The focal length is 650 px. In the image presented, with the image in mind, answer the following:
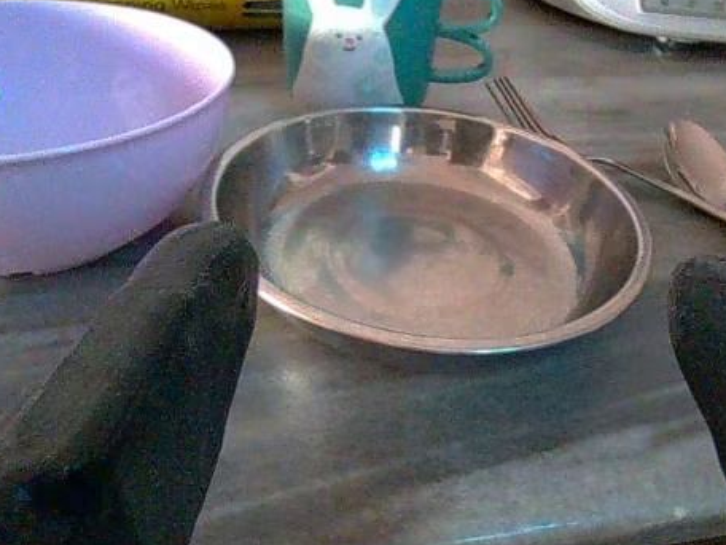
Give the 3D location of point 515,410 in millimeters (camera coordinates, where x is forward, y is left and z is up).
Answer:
(195, -47, -42)

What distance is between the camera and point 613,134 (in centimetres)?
36.5

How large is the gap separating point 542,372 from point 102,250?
0.485 ft

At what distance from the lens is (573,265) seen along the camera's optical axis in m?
0.246

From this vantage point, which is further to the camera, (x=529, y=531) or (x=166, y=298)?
(x=529, y=531)

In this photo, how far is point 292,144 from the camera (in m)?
0.268

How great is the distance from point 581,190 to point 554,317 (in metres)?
0.068

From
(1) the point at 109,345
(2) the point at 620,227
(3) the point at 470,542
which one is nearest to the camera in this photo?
(1) the point at 109,345

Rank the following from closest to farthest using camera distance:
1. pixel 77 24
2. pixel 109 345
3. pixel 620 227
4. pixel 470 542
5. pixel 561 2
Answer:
pixel 109 345, pixel 470 542, pixel 620 227, pixel 77 24, pixel 561 2

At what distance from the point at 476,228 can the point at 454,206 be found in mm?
16

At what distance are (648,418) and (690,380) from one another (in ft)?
0.377

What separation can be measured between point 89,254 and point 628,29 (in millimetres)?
463

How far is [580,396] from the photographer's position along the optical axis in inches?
7.92

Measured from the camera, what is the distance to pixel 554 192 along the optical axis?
0.269m

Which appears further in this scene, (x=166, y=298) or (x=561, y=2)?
(x=561, y=2)

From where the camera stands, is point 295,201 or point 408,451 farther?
point 295,201

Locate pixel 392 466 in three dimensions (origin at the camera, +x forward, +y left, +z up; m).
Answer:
(0.178, -0.008, -0.052)

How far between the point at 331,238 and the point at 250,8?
22.7 cm

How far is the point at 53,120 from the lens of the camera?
26.0cm

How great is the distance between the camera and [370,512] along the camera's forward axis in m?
0.167

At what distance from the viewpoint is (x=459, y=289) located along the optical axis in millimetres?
236

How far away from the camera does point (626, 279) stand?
8.09 inches

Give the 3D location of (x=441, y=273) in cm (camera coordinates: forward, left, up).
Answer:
(24.3, -3.0, 0.0)
